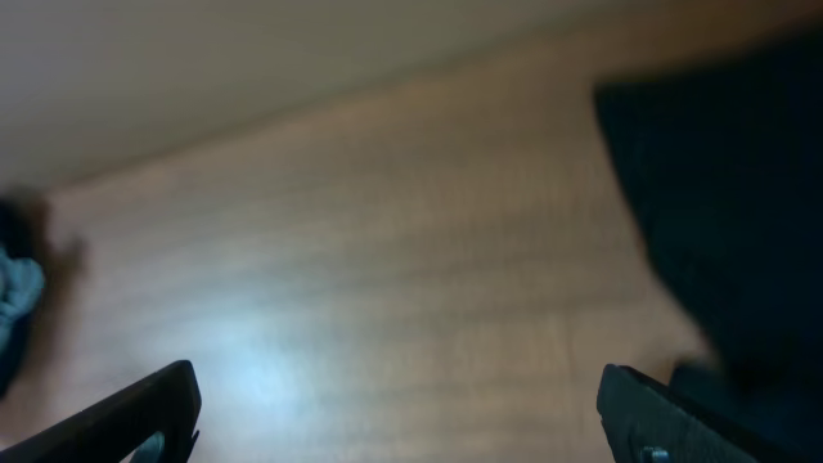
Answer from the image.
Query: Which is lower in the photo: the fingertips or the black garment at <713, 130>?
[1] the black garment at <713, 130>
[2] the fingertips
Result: [2] the fingertips
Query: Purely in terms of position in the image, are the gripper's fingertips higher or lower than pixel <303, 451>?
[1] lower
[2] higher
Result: [2] higher
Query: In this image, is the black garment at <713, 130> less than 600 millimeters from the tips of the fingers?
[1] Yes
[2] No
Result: [1] Yes
